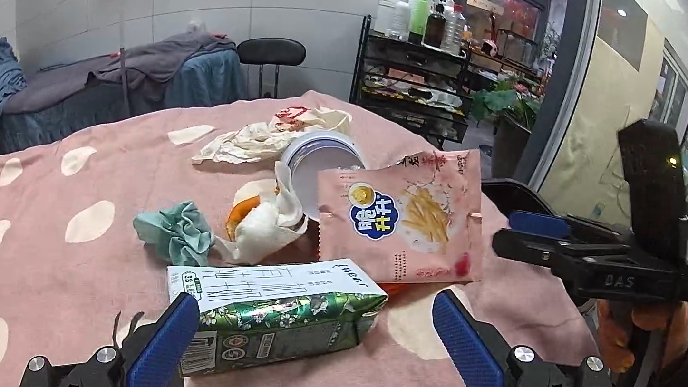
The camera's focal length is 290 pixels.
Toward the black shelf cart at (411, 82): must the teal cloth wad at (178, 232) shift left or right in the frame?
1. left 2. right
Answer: 2. right
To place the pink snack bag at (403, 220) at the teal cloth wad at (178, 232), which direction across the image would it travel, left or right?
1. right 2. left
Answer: 2. left
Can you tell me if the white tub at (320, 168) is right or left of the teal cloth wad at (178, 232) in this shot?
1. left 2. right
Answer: 2. right
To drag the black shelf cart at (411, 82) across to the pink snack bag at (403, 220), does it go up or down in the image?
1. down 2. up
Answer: 1. down
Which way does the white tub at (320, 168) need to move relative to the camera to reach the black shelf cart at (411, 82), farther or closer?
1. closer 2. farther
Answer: 2. farther
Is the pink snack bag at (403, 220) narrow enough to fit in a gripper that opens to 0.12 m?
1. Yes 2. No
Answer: 1. Yes
